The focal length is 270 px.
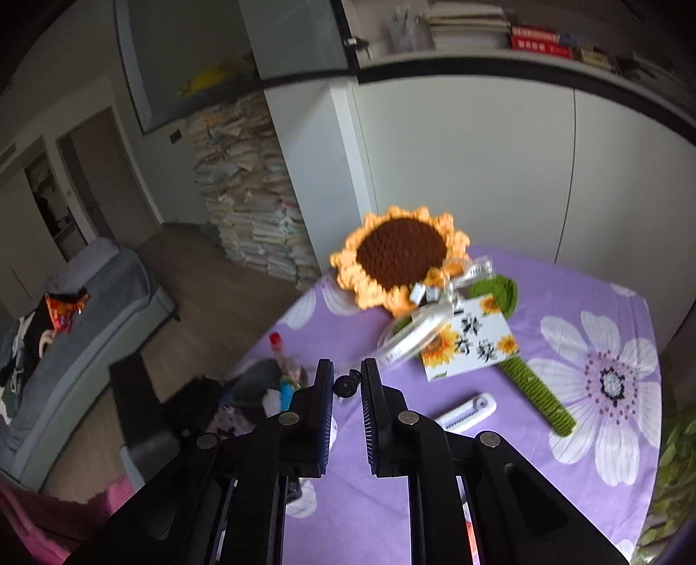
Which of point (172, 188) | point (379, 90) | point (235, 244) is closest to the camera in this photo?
point (379, 90)

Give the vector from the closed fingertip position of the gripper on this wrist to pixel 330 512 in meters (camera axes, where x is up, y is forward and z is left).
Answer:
(-0.164, 0.060, 0.016)

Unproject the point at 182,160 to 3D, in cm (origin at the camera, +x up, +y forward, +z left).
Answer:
(116.6, 176.2, 139.1)

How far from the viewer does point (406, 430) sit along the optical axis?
2.85 inches

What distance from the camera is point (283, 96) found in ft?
1.811

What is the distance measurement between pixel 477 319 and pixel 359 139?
55.6 centimetres

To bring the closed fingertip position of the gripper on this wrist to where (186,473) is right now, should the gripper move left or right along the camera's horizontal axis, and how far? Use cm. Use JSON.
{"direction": "left", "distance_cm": 4.5}

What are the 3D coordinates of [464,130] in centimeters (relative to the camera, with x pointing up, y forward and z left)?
(35.8, 45.5, -25.6)

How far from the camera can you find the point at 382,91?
48.4cm

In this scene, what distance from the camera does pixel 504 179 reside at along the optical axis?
1.564 feet

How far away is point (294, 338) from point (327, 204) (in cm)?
50.9

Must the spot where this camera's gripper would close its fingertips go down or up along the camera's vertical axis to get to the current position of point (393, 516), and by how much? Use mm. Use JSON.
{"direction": "down", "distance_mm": 159}

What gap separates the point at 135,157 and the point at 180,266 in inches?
83.56

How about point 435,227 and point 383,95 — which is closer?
point 435,227

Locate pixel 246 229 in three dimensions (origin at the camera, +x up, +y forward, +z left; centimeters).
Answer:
(34.9, 129.3, 51.5)

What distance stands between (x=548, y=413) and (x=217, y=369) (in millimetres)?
1129

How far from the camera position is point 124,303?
0.991 m

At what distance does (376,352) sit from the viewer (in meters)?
0.271

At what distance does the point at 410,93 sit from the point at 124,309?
144.9 cm

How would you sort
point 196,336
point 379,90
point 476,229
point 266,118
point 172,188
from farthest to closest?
point 172,188 > point 196,336 > point 266,118 > point 476,229 > point 379,90

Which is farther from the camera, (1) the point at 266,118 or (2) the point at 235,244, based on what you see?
(2) the point at 235,244

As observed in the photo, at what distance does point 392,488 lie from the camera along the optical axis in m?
0.198

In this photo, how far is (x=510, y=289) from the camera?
0.314 metres

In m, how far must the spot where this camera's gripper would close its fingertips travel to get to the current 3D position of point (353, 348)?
0.206

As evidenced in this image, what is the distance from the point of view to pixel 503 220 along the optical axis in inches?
21.42

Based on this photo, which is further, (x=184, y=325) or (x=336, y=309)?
(x=184, y=325)

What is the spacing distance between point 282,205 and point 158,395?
101.1 centimetres
